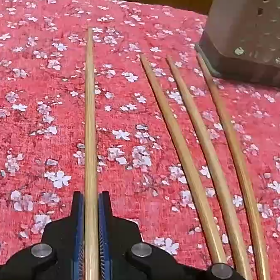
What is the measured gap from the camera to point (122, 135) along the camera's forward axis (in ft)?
0.537

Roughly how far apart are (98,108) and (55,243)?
0.113 metres

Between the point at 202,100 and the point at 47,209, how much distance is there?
0.480 ft

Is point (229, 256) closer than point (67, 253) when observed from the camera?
No

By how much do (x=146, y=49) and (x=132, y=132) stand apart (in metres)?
0.107

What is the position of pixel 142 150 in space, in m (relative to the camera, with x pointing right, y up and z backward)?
(0.001, -0.007, -0.160)

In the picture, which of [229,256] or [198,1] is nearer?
[229,256]

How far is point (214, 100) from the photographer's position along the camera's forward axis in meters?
0.209

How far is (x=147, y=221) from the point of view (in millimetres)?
132

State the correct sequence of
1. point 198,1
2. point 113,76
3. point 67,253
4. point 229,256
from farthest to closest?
point 198,1
point 113,76
point 229,256
point 67,253

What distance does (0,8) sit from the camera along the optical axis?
24.3 centimetres

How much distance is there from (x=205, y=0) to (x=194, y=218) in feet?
4.803

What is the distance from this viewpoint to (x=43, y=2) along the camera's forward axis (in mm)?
264

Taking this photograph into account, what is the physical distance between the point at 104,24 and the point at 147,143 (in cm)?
15.7

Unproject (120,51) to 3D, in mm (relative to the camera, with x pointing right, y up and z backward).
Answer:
(-15, 80, -225)

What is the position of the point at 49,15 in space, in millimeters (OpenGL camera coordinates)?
(-94, 136, -245)

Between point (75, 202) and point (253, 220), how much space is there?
10.7cm

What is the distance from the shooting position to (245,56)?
222 mm

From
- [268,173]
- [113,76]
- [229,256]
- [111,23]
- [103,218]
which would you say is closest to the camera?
[103,218]

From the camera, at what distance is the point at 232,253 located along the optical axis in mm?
131

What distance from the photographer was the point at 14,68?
18.2cm

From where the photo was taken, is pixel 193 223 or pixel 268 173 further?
pixel 268 173

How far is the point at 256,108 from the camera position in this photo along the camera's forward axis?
220 millimetres
